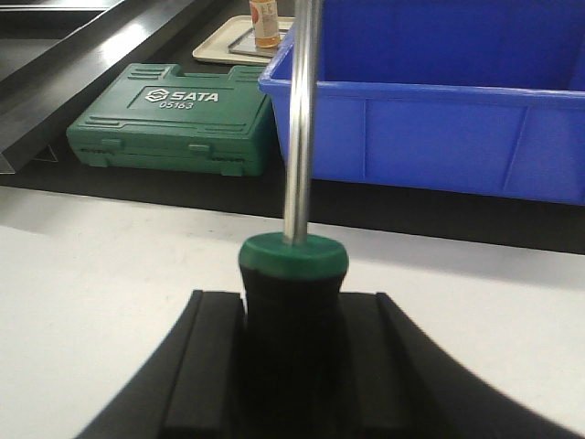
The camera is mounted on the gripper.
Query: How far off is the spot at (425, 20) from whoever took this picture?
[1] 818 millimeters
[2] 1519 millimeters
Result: 1
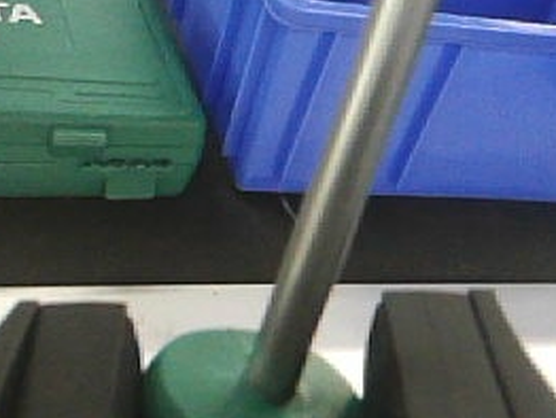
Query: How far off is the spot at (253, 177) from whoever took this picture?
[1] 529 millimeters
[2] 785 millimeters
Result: 2
